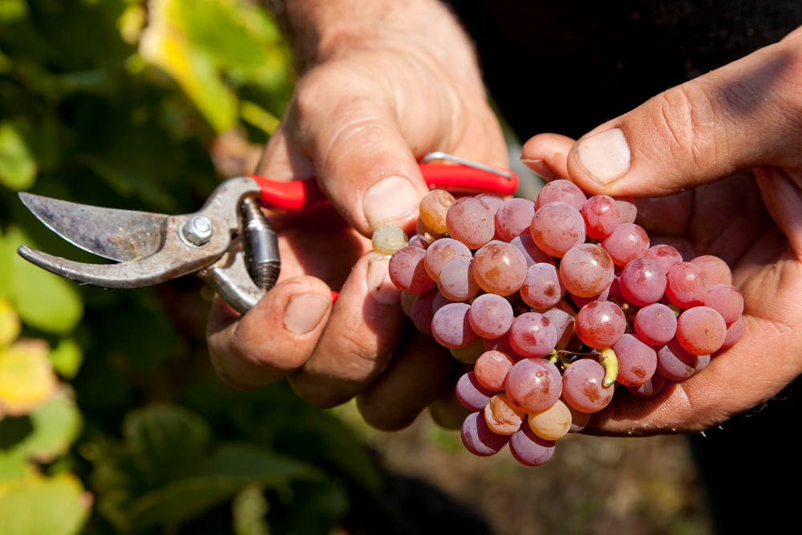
How far off is the bunch of grapes located at (556, 309) from the red plastic grip located at (430, 173) in centimetres? No need to be exact. Roughly 9 centimetres.
What would you say the width of the bunch of grapes located at (556, 309) is in centimetres? No need to be exact. Close to 9 centimetres.
3.6 centimetres: is the curved metal blade located at (101, 228) wider than that? (Y/N) N
How far does the camera sit from the bunch of grapes located at (556, 309) in centimetres? No need to be exact. Around 29 centimetres.
